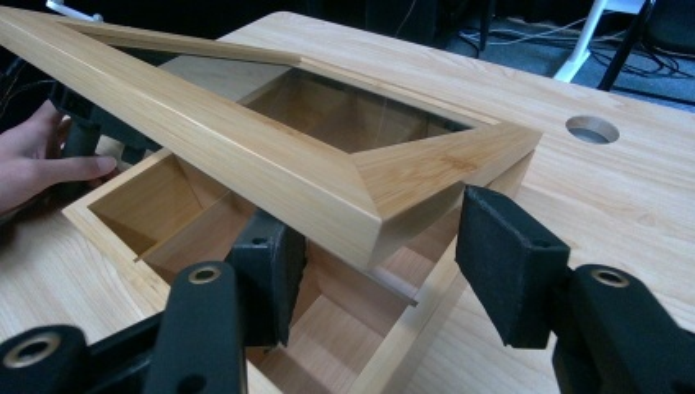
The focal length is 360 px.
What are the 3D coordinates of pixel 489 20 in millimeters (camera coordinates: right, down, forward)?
(650, -803, 1618)

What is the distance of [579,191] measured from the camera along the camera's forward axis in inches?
12.49

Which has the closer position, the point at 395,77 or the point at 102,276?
the point at 102,276

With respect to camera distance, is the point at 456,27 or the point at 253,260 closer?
the point at 253,260

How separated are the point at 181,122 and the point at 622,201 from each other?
1.155 ft

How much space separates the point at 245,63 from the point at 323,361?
0.797ft

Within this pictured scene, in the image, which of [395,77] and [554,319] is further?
[395,77]

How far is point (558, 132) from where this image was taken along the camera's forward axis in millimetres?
375

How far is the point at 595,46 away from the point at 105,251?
83.37 inches

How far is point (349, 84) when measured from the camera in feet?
1.046

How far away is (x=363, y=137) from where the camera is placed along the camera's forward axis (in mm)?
328

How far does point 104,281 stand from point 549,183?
391 millimetres

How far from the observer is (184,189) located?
0.962 feet

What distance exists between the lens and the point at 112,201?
0.817 ft

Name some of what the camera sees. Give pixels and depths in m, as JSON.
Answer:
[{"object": "box", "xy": [164, 201], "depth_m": 0.283}, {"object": "lid", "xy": [246, 155], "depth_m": 0.090}]

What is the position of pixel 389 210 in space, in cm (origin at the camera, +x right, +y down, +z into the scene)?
(0.9, 0.3, 7.8)

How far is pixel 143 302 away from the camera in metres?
0.267

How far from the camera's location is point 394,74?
0.477 m
